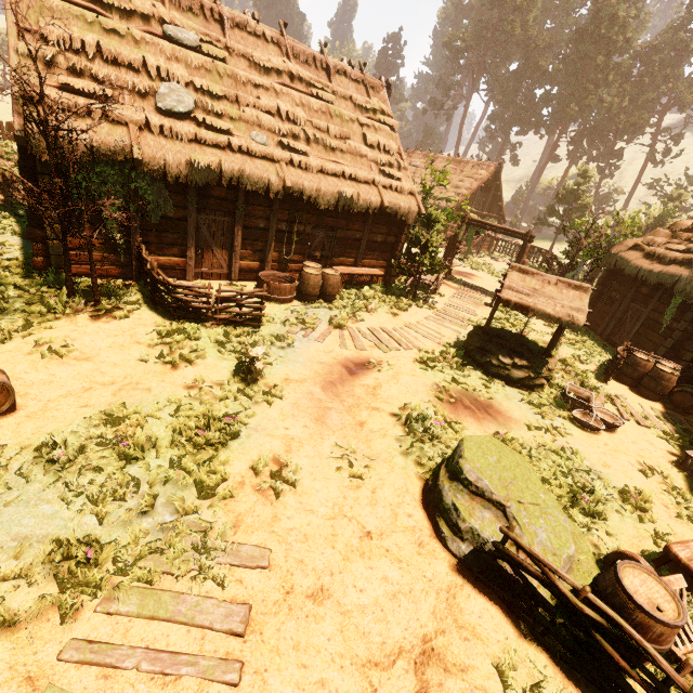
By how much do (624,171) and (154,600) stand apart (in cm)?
10199

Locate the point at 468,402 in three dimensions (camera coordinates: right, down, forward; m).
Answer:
(2.89, 1.32, 8.23)

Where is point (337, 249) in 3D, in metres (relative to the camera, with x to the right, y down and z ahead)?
(-0.36, -3.80, 13.60)

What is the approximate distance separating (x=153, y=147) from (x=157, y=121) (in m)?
0.73

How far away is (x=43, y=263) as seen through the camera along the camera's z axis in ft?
29.1

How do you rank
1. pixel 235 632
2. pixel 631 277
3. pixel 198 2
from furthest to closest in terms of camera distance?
pixel 631 277
pixel 198 2
pixel 235 632

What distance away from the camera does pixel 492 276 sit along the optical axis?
24297 mm

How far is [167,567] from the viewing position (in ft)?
12.5

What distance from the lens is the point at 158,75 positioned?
30.8ft

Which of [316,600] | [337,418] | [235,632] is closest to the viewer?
[235,632]

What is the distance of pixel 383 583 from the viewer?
14.2ft

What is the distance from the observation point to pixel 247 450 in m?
5.57

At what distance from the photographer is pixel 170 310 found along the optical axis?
8.23 meters

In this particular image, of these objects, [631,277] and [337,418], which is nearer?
[337,418]

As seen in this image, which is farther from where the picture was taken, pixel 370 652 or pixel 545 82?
pixel 545 82

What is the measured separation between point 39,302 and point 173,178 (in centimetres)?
438

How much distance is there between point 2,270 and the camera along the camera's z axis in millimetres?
8703

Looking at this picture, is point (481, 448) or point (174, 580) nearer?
point (174, 580)

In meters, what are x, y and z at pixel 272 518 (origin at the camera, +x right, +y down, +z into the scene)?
(-1.00, 2.30, 4.65)

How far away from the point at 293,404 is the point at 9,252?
380 inches

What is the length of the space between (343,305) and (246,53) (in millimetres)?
8685

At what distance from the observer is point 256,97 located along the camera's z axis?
11.1 metres

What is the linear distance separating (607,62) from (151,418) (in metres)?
62.9
